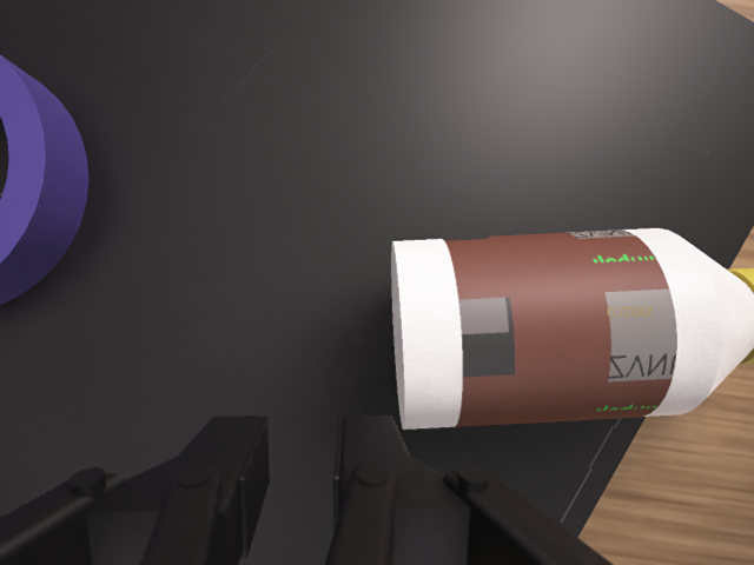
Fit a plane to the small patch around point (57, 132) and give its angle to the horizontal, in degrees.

90

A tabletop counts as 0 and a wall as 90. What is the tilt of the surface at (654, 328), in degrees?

3

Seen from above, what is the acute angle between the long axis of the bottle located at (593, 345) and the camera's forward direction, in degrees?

84

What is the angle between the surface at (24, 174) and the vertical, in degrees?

90

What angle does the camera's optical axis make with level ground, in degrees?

85

